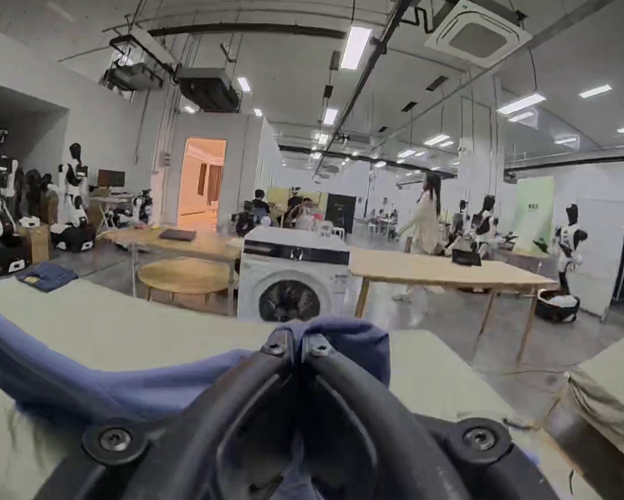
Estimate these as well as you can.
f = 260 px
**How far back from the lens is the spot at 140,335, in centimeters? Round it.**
Approx. 72 centimeters

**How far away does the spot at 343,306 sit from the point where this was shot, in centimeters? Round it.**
Approx. 146 centimeters

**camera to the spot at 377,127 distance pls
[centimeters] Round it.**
Approx. 834 centimeters

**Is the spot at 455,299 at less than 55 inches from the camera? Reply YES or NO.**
NO

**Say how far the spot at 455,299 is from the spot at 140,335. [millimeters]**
Approx. 3844 millimeters

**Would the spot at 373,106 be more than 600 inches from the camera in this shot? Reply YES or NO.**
NO

